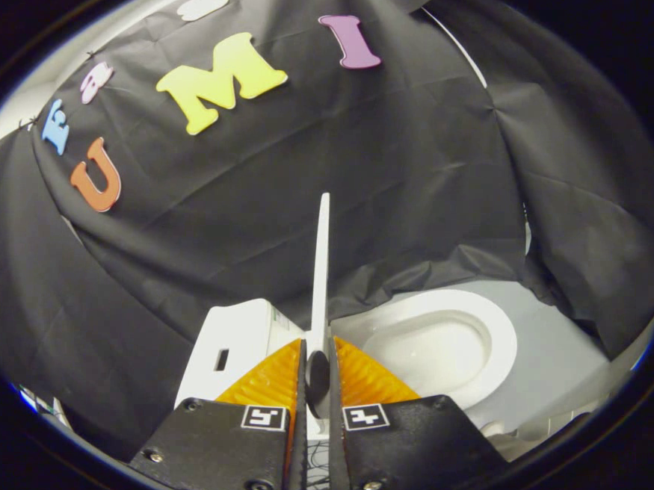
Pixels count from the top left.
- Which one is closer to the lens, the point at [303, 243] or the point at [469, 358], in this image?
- the point at [469, 358]
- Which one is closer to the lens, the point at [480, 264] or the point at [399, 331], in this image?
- the point at [399, 331]
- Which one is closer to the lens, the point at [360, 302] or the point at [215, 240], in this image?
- the point at [215, 240]
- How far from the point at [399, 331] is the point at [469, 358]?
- 211 mm
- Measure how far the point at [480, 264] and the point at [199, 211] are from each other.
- 1351 mm
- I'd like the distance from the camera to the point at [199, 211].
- 854 mm
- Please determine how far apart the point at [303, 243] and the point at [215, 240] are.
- 384 mm
